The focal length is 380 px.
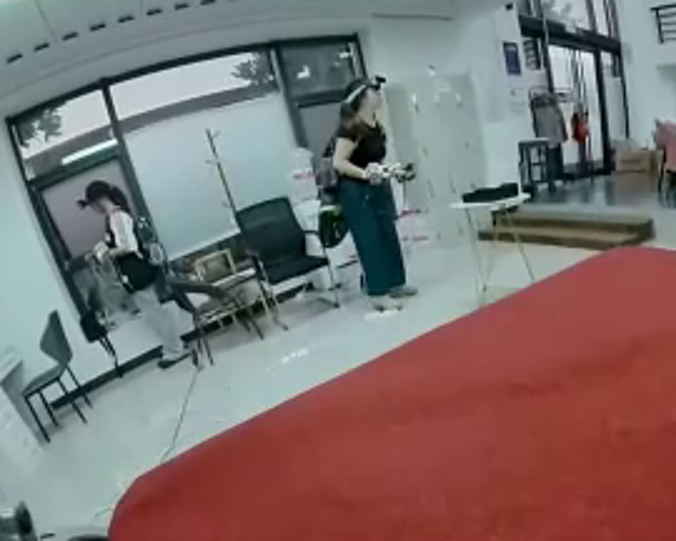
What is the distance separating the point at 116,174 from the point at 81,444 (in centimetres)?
233.8

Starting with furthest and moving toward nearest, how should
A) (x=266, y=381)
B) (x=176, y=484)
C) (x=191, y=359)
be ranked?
(x=191, y=359) → (x=266, y=381) → (x=176, y=484)

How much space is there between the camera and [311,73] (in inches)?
160.00

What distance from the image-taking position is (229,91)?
3782 millimetres

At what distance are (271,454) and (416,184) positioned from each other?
13.123ft

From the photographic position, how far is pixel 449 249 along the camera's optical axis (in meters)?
3.803

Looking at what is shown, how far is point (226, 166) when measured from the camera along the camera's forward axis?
381.5cm

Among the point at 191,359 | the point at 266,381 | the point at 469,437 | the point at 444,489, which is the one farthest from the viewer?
the point at 191,359

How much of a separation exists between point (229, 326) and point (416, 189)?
7.524ft

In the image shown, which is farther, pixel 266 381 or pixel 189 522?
pixel 266 381

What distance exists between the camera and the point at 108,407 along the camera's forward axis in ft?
8.431

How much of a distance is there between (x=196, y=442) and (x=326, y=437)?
1804 mm

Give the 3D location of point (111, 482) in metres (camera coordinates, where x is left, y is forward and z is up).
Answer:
(1.184, 1.607, -0.947)

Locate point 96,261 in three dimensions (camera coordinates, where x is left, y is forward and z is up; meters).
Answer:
(2.110, 3.267, 0.178)

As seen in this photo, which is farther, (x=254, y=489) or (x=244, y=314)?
(x=244, y=314)

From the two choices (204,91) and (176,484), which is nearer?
(176,484)

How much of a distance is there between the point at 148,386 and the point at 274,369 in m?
1.107

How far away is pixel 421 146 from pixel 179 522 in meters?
3.951

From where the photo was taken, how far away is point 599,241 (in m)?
2.780

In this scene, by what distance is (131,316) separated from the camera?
3.298 meters

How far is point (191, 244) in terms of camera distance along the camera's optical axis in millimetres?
3708

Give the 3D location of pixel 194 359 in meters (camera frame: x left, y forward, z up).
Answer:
(1.116, 2.852, -0.627)

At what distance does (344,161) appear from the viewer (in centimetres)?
265.1
